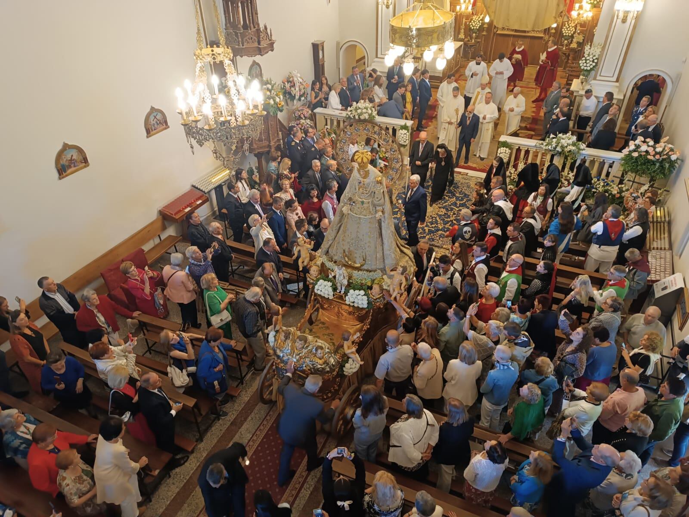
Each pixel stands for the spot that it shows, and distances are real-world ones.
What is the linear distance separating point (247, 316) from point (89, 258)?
3.75 m

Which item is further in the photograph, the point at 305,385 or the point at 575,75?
the point at 575,75

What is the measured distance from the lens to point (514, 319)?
5.99m

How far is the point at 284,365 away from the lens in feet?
19.3

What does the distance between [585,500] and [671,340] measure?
318 cm

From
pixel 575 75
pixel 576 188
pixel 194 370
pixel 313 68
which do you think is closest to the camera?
pixel 194 370

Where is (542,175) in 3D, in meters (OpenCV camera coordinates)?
(4.59, -1.93, 11.01)

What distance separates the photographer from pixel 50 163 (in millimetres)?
7355

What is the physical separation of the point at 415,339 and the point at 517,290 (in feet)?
5.47

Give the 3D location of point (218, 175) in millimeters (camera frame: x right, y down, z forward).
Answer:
(-2861, -1883, 10781)

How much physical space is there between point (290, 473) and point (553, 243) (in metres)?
4.99

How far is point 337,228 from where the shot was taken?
249 inches

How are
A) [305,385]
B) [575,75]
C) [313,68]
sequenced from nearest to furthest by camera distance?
1. [305,385]
2. [313,68]
3. [575,75]

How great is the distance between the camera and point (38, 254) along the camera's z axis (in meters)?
7.43

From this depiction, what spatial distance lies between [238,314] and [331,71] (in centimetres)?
1147

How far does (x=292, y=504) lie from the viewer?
541cm

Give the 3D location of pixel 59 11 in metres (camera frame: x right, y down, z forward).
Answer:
(-4.25, -3.67, 7.07)

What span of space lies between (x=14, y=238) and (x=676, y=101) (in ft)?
45.7

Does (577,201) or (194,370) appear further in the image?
(577,201)

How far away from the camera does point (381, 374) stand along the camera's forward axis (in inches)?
228

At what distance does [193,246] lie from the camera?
753 centimetres

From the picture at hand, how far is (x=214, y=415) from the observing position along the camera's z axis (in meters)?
6.40

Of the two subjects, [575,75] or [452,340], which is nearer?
[452,340]
